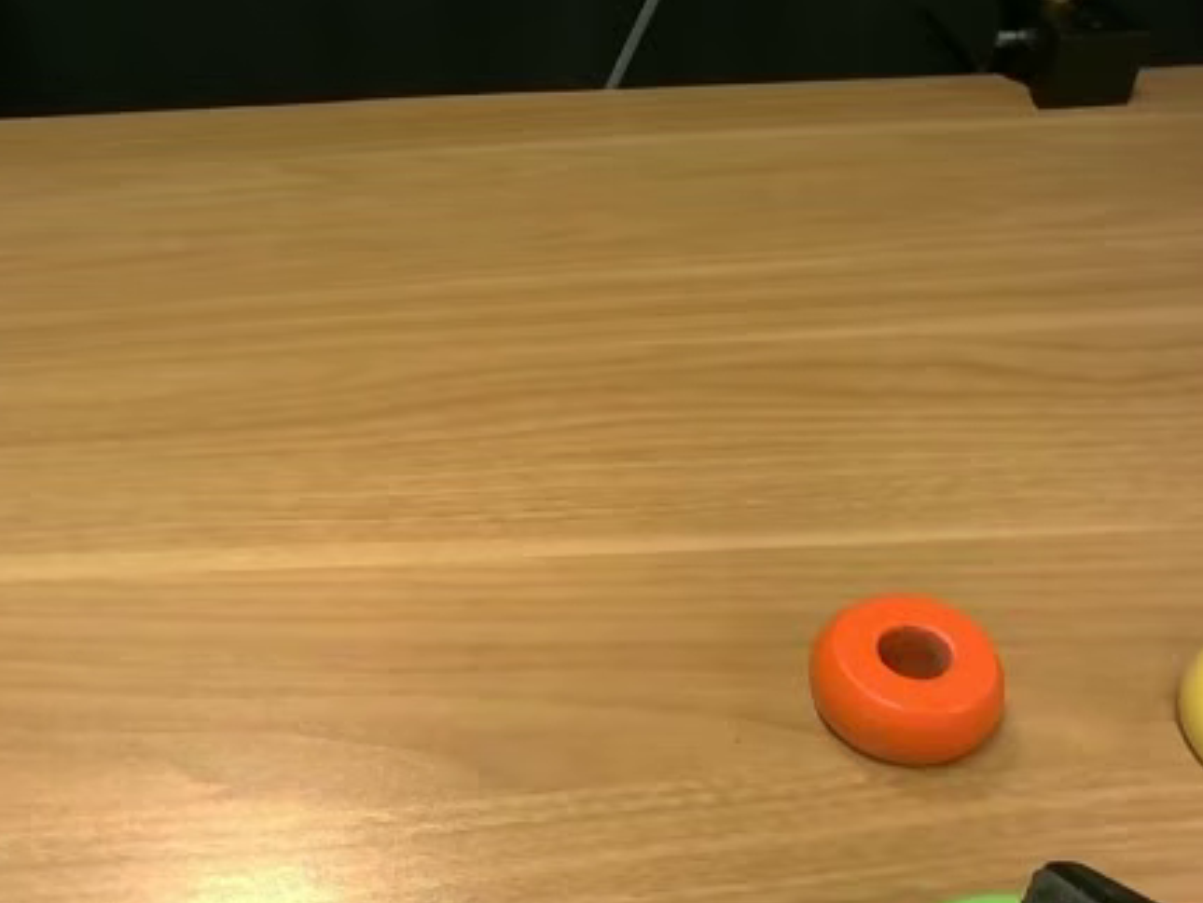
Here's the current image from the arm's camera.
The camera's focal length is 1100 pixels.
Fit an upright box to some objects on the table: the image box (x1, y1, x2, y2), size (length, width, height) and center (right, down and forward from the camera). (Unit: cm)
- red toy ring: [811, 595, 1004, 766]; [3.9, 3.9, 2.0]; [6.9, 5.7, 26.0] cm

